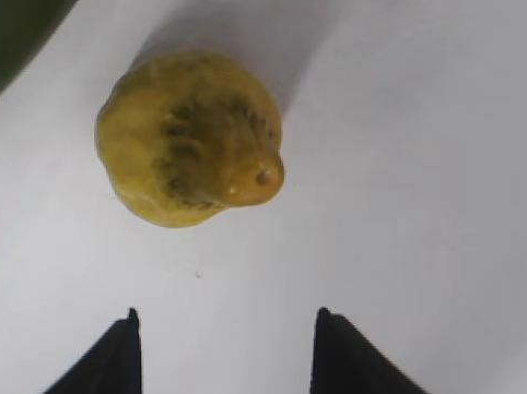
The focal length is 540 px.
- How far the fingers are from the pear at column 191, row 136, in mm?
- 94 mm
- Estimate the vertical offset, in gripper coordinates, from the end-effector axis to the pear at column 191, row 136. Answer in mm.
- 28 mm up
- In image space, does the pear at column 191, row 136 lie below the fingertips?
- no
